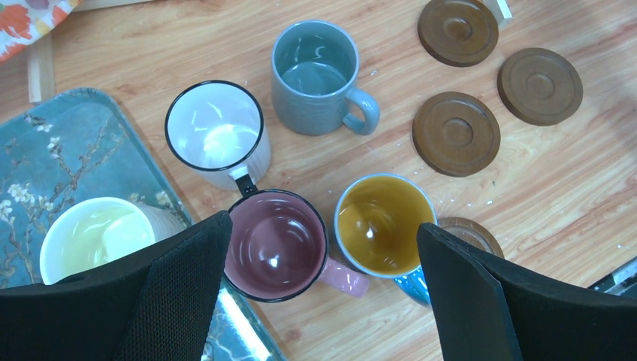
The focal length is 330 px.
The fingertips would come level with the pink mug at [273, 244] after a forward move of 9.5 cm.
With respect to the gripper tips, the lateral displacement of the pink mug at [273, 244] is 5.7 cm to the left.
